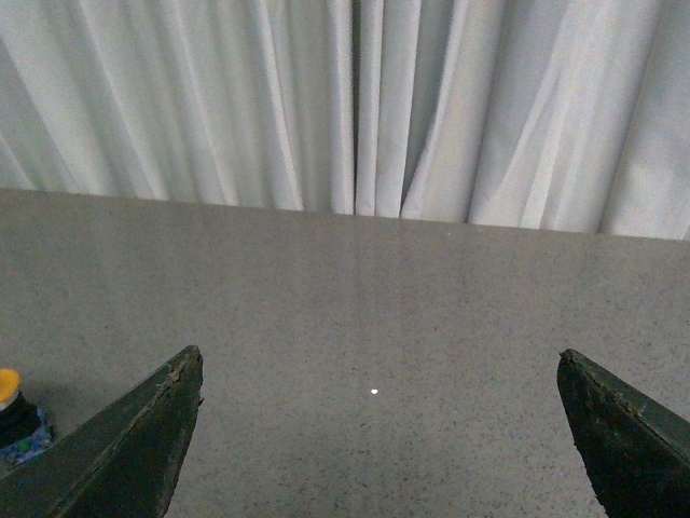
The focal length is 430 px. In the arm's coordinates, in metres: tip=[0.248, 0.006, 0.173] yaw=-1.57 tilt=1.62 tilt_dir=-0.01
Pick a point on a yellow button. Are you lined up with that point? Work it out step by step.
Yellow button: at (9, 389)
Going straight down, the gripper lands: below the picture
Gap right in the picture ≈ -0.260 m
Gap up in the picture ≈ 0.157 m
Picture right, in the arm's axes = (cos(yaw), sin(yaw)) = (cos(-1.57), sin(-1.57)) = (0.001, -1.000)
Picture up, in the arm's axes = (-sin(yaw), cos(yaw)) = (1.000, 0.001)
Move = gap right · picture right + gap up · picture up = -0.260 · (0.001, -1.000) + 0.157 · (1.000, 0.001) = (0.157, 0.260) m
Goal = tip + move = (0.248, 0.006) + (0.157, 0.260) = (0.405, 0.266) m
Distance to move = √(0.157² + 0.260²) = 0.304 m
Lined up (within 0.02 m)? 0.304 ≥ 0.02, so no
